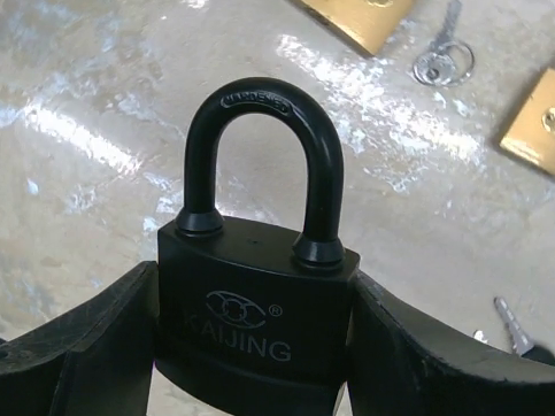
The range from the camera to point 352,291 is 12.4 centimetres.
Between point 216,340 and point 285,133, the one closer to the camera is point 216,340.
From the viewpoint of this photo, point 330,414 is 11.7 centimetres away.
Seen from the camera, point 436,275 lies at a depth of 27.0 centimetres.
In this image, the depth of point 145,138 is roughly 26.1 centimetres.
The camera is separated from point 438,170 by 25.8 centimetres.
